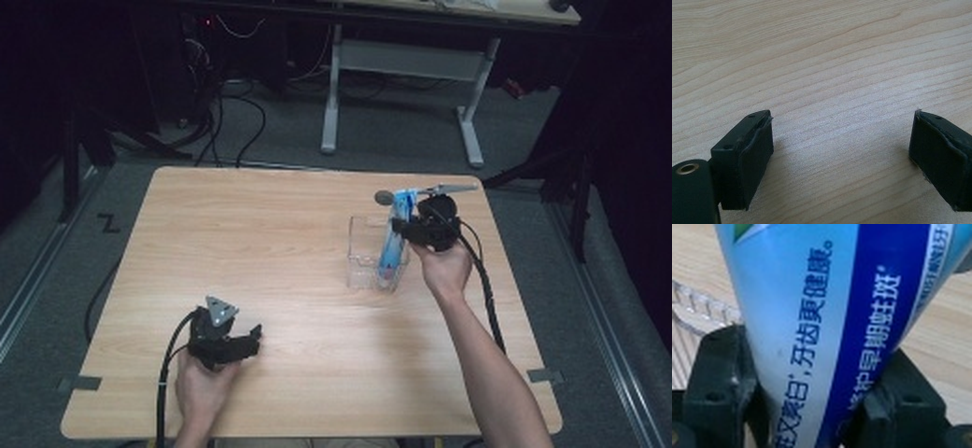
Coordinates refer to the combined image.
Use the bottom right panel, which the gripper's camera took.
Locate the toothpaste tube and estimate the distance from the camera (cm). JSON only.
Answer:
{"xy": [839, 255], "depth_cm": 6.6}

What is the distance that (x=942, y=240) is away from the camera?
6.6 cm

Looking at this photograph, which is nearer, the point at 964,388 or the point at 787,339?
the point at 787,339

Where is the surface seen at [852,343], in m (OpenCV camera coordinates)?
(0.004, 0.001, 0.072)

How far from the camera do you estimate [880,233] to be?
0.065 meters

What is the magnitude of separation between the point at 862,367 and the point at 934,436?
0.016 meters

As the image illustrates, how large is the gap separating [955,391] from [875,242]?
19.7 centimetres

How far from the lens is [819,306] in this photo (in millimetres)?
70

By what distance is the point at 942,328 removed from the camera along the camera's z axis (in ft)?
0.886

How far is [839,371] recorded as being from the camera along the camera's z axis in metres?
0.075

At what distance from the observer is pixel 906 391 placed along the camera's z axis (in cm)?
8.0

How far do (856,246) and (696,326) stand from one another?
100 mm

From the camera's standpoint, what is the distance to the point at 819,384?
0.249 feet

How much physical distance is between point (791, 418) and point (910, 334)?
19.7 cm

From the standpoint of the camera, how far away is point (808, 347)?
73mm

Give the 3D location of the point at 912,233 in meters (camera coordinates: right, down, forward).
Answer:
(0.012, -0.014, 0.065)
